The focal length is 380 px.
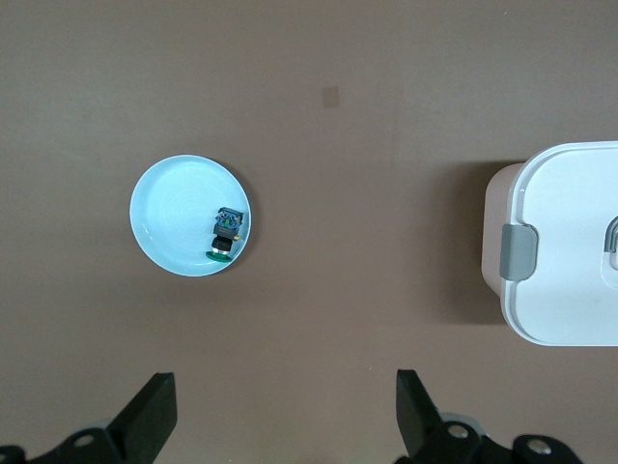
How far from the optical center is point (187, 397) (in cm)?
64.0

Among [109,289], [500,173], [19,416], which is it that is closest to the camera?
[500,173]

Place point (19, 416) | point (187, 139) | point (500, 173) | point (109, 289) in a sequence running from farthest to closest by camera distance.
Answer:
1. point (19, 416)
2. point (109, 289)
3. point (187, 139)
4. point (500, 173)

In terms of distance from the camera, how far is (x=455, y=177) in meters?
0.558

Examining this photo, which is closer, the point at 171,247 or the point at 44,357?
the point at 171,247

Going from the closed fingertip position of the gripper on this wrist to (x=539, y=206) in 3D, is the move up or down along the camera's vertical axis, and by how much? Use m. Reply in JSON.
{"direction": "up", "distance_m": 0.095}

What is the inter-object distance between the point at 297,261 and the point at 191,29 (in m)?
0.373

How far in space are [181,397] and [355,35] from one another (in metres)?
0.642

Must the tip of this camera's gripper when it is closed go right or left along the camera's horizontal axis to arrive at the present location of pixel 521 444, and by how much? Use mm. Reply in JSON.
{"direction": "right", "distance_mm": 65}

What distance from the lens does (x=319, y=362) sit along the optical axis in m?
0.620

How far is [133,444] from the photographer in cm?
11.5

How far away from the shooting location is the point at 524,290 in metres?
0.425

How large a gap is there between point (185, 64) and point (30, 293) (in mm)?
453

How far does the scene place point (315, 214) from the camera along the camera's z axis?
1.887 ft

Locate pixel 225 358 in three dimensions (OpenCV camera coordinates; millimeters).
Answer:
(-145, 204, 624)

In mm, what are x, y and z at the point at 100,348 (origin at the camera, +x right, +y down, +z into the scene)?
(-358, 190, 629)

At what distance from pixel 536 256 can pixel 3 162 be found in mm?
761

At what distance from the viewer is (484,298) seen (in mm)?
591

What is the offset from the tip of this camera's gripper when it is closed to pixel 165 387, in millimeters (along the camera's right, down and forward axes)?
(-45, -6, -25)

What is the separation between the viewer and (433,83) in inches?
21.06

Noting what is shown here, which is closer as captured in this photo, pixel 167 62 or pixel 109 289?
pixel 167 62

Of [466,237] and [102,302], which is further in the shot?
[102,302]

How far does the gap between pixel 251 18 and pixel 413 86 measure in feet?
0.822

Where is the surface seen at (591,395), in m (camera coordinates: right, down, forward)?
(0.462, 0.264, 0.614)

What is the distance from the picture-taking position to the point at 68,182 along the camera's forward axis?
0.579 meters

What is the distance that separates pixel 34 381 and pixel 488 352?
773 mm

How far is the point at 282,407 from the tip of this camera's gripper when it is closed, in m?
0.528
